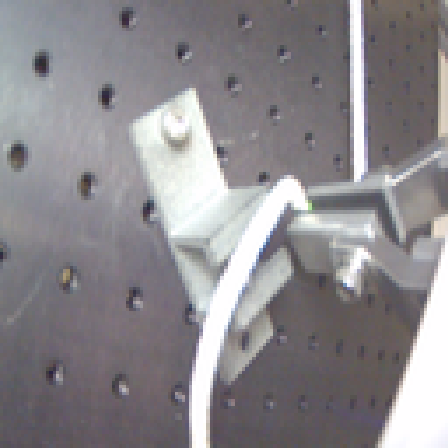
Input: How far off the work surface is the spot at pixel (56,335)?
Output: 0.0 cm
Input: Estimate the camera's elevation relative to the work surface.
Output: 12.0 cm
